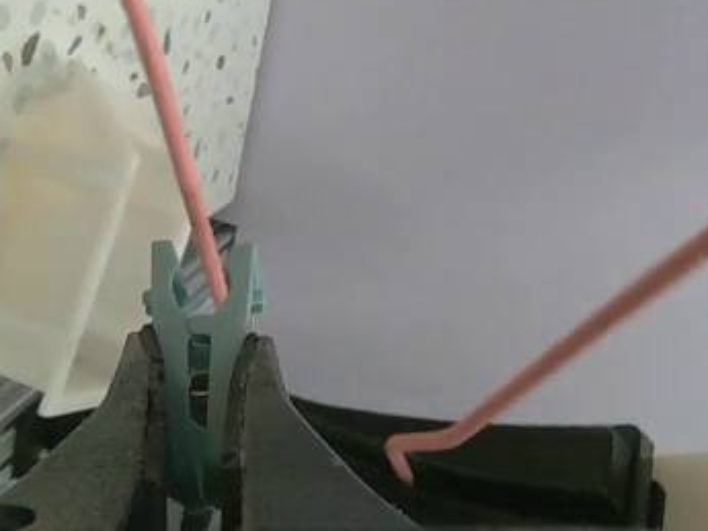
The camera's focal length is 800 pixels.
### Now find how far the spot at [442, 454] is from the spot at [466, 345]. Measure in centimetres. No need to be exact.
about 65 cm

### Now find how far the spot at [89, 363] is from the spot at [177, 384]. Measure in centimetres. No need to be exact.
about 37 cm

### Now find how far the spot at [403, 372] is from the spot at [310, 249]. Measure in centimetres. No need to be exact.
about 17 cm

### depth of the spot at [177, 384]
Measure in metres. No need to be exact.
about 0.12 m

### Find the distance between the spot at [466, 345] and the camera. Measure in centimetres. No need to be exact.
about 87 cm

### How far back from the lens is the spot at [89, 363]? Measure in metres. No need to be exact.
about 0.46 m

